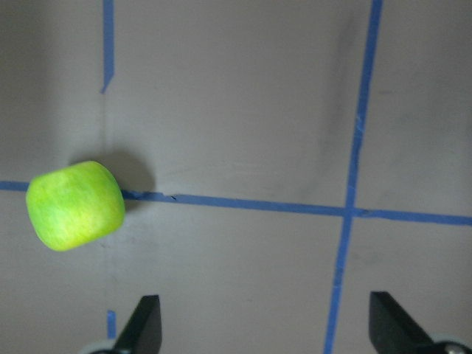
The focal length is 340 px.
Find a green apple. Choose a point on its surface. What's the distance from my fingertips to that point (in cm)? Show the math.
Where the fingertips would meet: pixel (262, 300), depth ≈ 16.0 cm
Green apple: pixel (74, 202), depth ≈ 29.1 cm
Ahead = object depth − fingertip depth = 29.1 − 16.0 = 13.1 cm
Right of the fingertips ≈ -15.0 cm
Down from the fingertips ≈ -3.6 cm
Total distance = √(ahead² + right² + down²) = √(13.1² + (-15.0)² + (-3.6)²) = 20.2 cm
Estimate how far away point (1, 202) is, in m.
0.361
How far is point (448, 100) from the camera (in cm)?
32.3
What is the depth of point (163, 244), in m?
0.366
